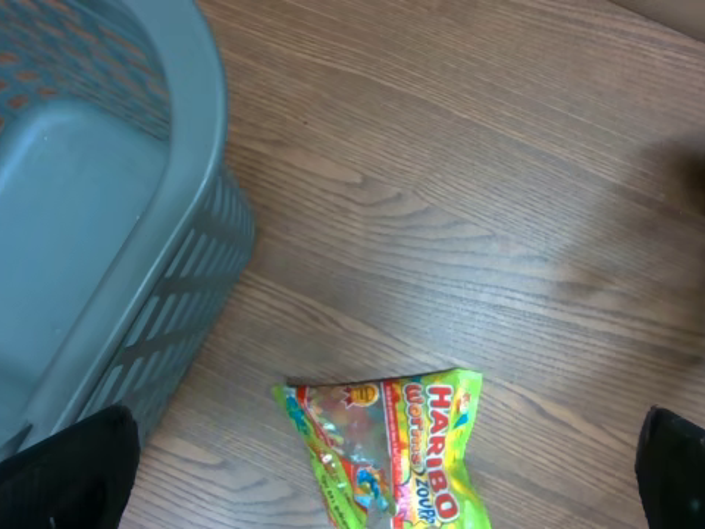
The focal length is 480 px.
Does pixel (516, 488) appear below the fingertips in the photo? Yes.
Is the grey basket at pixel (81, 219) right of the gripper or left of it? That's left.
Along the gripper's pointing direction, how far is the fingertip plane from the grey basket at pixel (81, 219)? Looks like 0.335 metres.
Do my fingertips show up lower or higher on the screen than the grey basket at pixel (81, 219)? The fingertips are lower in the photo.
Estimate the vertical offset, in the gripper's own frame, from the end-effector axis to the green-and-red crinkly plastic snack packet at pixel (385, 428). Shift 0.216 metres down.
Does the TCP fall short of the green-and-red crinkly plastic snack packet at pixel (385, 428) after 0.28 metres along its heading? no
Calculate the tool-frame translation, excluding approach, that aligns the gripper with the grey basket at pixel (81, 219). You'd move 0.278 metres left and 0.079 metres down.
